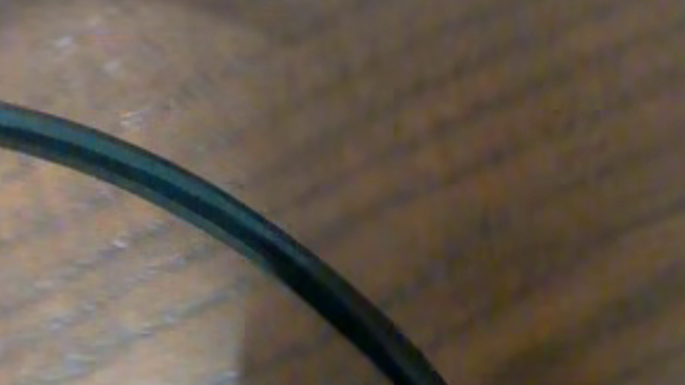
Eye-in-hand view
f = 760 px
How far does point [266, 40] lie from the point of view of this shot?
10.5 centimetres
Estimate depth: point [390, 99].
10.3 centimetres
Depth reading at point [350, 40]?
10.3 centimetres
